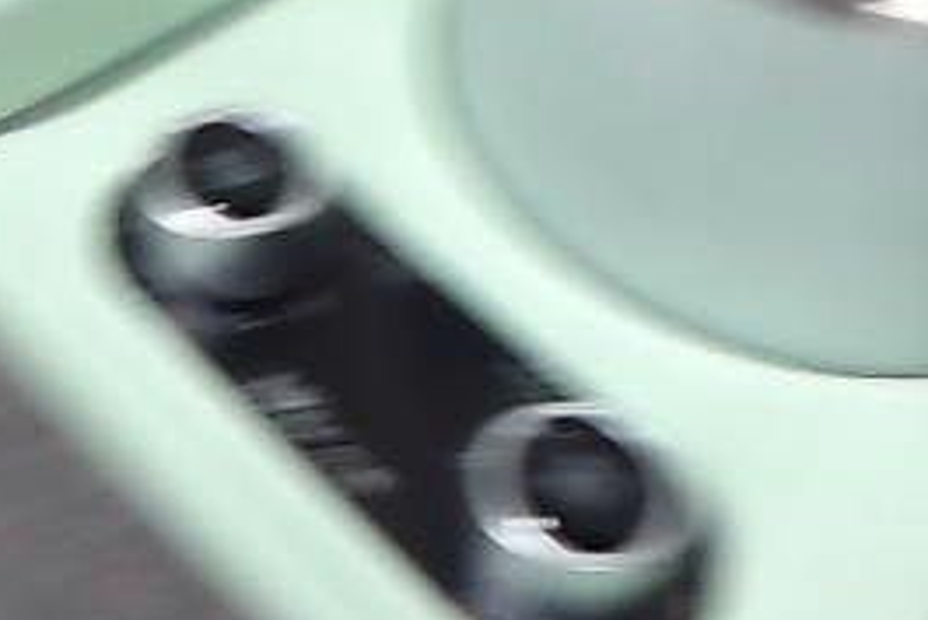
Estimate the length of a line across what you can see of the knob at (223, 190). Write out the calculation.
Real span ≈ 3.7 cm
Edges: (209, 115), (246, 304)
Span in the image = √((246 − 209)² + (304 − 115)²) = 193 px
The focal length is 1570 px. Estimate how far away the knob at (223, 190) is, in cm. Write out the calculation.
Depth = focal length × real span ÷ span in the image = 1570 × 3.7 ÷ 193 = 30.1 cm
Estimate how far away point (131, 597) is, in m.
0.32
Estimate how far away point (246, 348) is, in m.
0.29
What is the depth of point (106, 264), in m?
0.30
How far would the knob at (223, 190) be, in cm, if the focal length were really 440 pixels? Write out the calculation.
Depth = focal length × real span ÷ span in the image = 440 × 3.7 ÷ 193 = 8.4 cm
